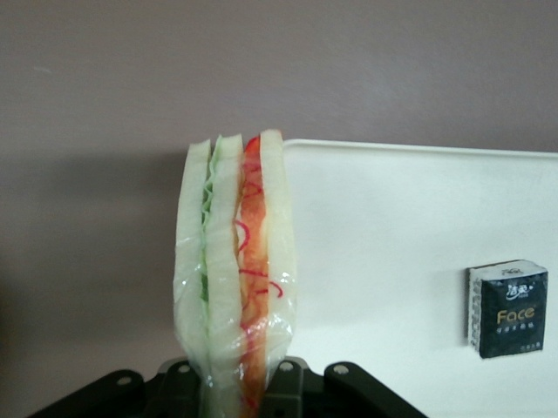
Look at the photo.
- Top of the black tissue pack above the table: 2.6 centimeters.
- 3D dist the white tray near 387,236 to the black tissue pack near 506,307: 10.9 centimeters.
